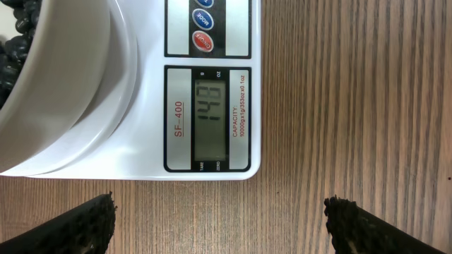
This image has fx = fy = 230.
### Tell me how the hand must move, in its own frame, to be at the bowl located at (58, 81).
I'd say 55 millimetres left, 53 millimetres up and 4 millimetres forward.

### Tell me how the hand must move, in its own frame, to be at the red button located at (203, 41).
I'd say 15 millimetres left, 57 millimetres up and 86 millimetres forward.

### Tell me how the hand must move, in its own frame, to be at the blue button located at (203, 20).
I'd say 15 millimetres left, 70 millimetres up and 92 millimetres forward.

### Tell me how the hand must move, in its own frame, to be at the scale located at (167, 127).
I'd say 37 millimetres left, 8 millimetres up and 60 millimetres forward.

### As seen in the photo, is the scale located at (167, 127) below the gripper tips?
No.

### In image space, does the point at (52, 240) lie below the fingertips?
Yes.

